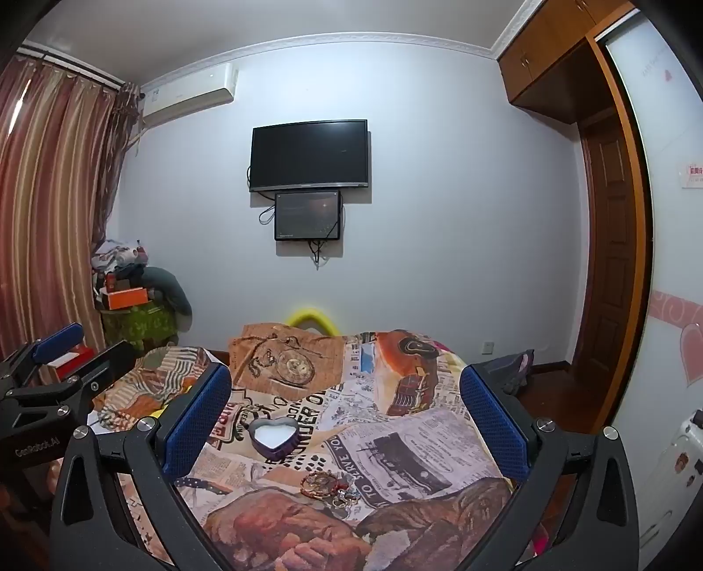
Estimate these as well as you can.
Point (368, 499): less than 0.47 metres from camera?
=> yep
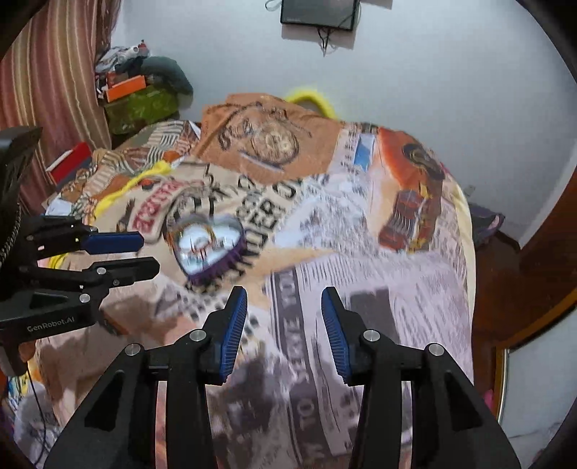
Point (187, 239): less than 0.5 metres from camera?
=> yep
